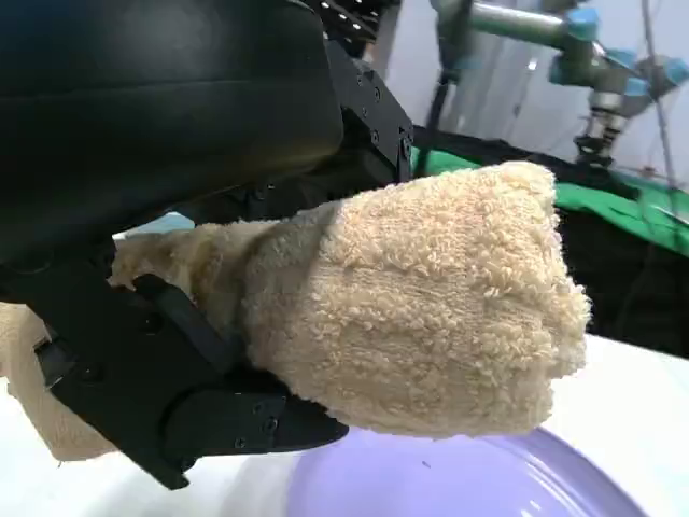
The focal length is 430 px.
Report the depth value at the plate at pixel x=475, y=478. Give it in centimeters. 24.9 centimeters or so.
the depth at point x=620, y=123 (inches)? That's 42.4 inches.
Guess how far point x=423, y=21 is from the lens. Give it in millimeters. Maybe 1711 millimeters.
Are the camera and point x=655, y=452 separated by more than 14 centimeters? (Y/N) Y
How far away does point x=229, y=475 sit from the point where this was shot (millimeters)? Depth: 235 millimeters.
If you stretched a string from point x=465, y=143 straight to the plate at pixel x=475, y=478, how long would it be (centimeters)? It's about 95.0 centimeters.
